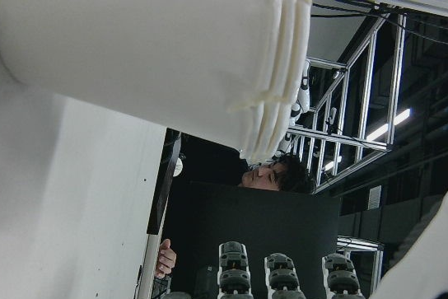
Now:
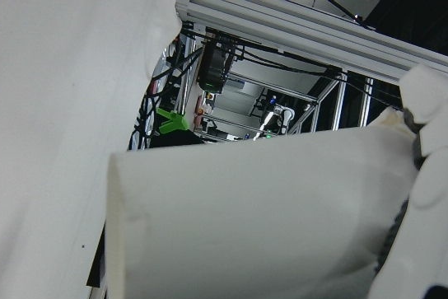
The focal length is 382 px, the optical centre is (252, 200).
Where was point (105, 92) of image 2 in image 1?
hidden
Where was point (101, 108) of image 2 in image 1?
hidden
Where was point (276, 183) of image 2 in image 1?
out of view
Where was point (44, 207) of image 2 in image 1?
[115, 122]
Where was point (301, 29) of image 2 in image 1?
out of view
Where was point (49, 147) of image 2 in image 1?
hidden
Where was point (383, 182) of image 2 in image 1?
out of view
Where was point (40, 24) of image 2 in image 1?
out of view
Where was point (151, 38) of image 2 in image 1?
out of view
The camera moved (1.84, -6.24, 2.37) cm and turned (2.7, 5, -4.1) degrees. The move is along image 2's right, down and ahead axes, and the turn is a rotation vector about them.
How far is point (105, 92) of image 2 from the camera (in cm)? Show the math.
Match in image 1: hidden, so can't triangulate
Depth by eye ≈ 35.1 cm
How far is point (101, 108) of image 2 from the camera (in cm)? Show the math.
Match in image 1: hidden, so can't triangulate
Depth by eye ≈ 35.3 cm
